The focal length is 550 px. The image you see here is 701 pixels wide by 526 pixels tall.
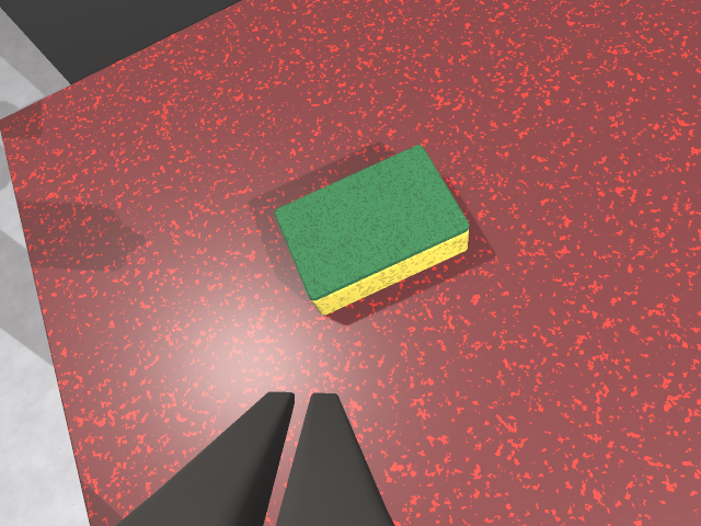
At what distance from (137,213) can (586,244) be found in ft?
0.961

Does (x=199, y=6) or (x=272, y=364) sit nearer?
(x=272, y=364)

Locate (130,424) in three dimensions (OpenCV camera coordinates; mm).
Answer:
(-129, 95, 319)

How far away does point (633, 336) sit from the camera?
29.2 centimetres

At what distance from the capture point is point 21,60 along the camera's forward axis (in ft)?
5.497

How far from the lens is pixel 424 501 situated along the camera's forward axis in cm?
27.7

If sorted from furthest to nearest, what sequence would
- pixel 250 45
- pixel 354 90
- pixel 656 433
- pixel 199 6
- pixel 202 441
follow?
pixel 199 6 → pixel 250 45 → pixel 354 90 → pixel 202 441 → pixel 656 433

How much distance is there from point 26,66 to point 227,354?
174.3 cm

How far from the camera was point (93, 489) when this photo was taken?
1.011 ft

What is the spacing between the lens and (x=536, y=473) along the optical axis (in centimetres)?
27.4

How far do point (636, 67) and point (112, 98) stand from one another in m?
0.381

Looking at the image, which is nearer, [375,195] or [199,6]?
[375,195]

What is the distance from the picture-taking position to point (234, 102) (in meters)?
0.405

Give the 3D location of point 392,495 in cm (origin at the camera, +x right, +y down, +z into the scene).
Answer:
(2.2, 12.0, 28.1)

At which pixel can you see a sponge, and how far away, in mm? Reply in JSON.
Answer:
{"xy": [372, 229], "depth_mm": 307}

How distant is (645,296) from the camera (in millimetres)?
300

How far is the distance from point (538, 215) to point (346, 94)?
160 millimetres

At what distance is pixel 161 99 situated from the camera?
419mm
